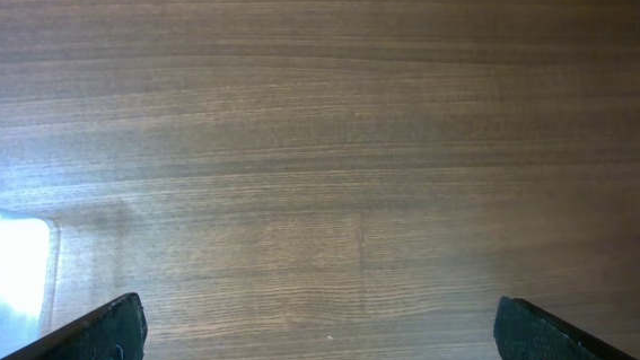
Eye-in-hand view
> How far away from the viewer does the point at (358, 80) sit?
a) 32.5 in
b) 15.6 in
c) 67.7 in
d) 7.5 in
b) 15.6 in
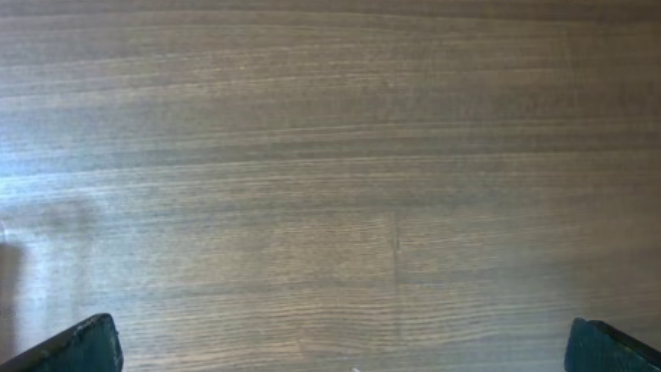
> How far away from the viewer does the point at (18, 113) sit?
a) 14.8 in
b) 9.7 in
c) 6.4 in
a) 14.8 in
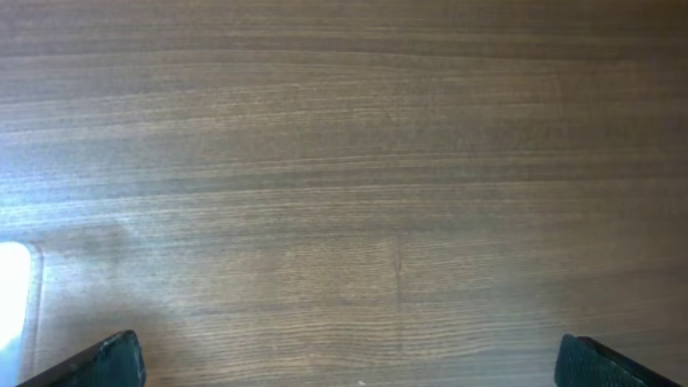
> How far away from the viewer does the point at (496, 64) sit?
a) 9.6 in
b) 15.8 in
b) 15.8 in
